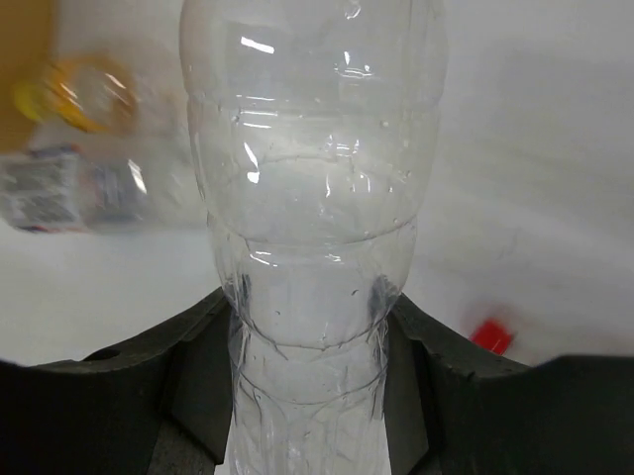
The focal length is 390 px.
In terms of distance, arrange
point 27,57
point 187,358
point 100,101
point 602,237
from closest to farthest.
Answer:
point 187,358 → point 602,237 → point 100,101 → point 27,57

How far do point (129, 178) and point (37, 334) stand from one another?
20.5 cm

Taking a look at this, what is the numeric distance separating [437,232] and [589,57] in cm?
14.2

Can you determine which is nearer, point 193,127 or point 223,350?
point 223,350

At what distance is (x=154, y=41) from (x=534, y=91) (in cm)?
29.9

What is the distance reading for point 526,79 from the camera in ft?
0.82

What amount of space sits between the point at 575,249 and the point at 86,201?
1.196 ft

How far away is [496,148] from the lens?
258 millimetres

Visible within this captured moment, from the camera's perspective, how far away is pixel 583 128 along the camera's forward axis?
0.795 ft

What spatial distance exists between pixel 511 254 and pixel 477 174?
5.9 cm

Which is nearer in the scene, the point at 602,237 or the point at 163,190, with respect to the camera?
the point at 602,237

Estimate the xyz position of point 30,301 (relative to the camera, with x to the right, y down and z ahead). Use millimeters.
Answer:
(-305, 69, 396)

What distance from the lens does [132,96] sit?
0.31 metres

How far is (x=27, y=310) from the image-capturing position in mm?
399

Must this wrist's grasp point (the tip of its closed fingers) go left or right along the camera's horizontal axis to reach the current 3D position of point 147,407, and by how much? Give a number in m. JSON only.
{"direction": "left", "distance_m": 0.022}

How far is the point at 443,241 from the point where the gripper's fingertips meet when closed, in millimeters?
153

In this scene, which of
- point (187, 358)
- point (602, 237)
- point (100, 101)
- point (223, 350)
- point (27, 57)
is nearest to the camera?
point (187, 358)

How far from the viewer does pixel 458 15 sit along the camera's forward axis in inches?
10.14

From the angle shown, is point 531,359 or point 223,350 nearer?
point 223,350

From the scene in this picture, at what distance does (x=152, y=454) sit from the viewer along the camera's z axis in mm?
68

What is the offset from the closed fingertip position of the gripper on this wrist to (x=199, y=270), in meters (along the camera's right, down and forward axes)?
(-0.102, 0.012, 0.184)

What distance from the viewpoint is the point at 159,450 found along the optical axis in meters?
0.07

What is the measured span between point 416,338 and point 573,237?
0.22m

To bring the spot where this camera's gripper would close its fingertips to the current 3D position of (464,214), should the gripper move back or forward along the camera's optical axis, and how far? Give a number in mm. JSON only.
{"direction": "forward", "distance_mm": 118}

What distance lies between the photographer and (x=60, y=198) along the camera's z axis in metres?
0.29

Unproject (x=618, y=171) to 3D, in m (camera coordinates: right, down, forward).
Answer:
(0.182, -0.039, 0.239)

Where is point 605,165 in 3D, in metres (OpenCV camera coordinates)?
(0.175, -0.043, 0.240)
